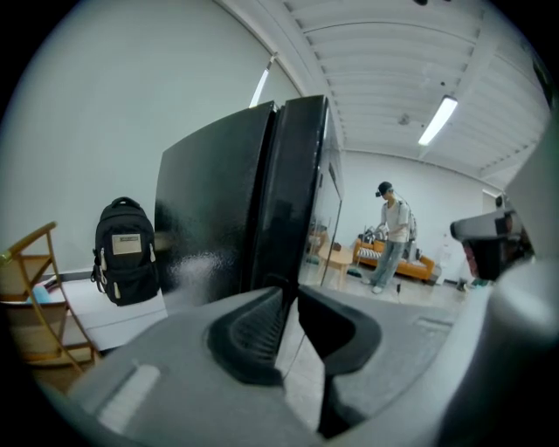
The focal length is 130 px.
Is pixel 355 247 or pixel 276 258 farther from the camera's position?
pixel 355 247

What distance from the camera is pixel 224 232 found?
0.413ft

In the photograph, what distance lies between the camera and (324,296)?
0.282ft

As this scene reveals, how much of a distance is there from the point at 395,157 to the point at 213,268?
430.6 cm

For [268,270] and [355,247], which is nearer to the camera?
[268,270]

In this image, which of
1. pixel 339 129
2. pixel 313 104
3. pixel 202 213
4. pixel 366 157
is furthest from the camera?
pixel 366 157

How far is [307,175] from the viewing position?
100mm

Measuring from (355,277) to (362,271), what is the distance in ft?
1.119

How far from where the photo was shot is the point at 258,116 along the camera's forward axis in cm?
10.0

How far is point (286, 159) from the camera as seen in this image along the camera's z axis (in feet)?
0.343

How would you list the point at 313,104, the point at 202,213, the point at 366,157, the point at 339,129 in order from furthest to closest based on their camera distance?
the point at 366,157 → the point at 339,129 → the point at 202,213 → the point at 313,104

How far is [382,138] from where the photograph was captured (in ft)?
7.947

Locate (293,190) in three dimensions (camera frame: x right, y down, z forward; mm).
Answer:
(8, -25, 103)

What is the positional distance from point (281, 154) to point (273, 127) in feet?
0.089

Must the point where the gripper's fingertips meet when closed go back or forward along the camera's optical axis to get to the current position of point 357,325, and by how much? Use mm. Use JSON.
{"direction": "back", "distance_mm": 58}

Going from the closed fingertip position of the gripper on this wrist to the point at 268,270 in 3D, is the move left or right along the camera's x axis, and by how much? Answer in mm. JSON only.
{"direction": "left", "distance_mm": 22}

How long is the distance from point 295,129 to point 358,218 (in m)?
3.590

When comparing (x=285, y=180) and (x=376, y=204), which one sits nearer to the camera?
(x=285, y=180)

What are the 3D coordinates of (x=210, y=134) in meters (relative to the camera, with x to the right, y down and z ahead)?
(-0.094, -0.113, 0.138)

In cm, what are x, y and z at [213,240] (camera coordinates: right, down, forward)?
(-7.7, 2.0, 13.2)

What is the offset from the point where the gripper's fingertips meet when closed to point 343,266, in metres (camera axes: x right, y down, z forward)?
(0.672, 0.456, 1.288)

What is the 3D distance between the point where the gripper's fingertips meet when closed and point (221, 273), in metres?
0.078

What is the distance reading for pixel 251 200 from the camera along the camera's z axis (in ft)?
0.375

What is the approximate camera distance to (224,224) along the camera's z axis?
0.411ft

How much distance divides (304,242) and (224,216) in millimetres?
82

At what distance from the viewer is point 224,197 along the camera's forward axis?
0.125 metres

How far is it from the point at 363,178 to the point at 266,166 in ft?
12.448
